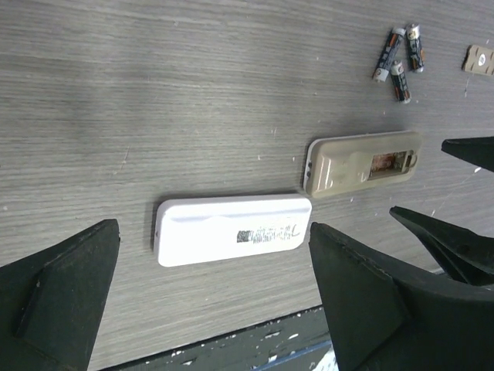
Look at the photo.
To be in line with the white remote at (231, 230), the fingertips should slide 0.013 m right.
The white remote at (231, 230) is at a depth of 0.245 m.
